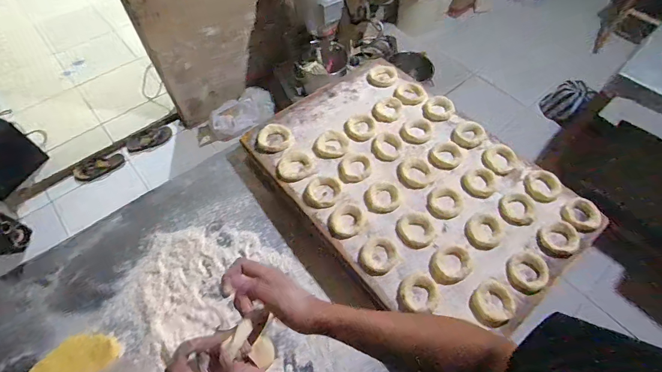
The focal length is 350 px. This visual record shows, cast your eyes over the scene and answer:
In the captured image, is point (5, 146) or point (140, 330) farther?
point (5, 146)

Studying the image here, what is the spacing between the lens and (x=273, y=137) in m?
0.741

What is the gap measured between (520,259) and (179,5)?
6.155 ft

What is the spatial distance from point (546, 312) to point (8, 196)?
2311 millimetres

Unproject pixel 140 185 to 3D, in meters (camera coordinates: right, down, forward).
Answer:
(-1.034, -0.002, 1.885)

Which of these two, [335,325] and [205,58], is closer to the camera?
[335,325]

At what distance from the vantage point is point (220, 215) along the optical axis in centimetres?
69.9

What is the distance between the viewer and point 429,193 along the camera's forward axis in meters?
0.654

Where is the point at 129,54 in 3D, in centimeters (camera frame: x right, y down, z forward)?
(-129.9, -84.3, 223.4)

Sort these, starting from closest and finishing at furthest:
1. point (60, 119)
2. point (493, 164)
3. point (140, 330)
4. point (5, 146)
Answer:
point (140, 330), point (493, 164), point (5, 146), point (60, 119)

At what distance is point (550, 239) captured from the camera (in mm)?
616

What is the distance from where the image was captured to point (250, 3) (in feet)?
6.062

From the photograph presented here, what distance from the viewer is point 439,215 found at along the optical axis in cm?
63.5

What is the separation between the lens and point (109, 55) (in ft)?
7.247

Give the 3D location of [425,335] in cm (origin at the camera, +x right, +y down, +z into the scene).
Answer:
(11.8, 18.6, 43.4)

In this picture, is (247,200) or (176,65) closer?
(247,200)

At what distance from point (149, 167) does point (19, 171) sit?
617mm

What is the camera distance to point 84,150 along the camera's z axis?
194.3 centimetres

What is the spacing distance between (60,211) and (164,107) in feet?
2.458

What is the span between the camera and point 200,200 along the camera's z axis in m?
0.711

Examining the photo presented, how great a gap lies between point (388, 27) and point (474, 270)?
1.819 metres

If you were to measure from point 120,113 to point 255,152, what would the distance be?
1.735 meters

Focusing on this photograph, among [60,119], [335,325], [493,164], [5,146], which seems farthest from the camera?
[60,119]
